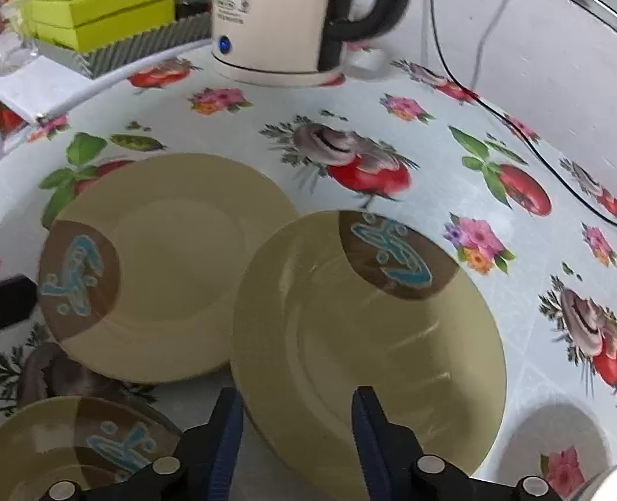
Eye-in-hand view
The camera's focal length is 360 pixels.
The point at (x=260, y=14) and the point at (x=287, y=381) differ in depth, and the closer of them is the point at (x=287, y=381).
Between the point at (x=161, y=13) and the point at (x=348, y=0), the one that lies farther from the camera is the point at (x=161, y=13).
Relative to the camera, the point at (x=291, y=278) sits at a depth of 6.5 inches.
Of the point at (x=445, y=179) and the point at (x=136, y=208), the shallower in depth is the point at (x=136, y=208).
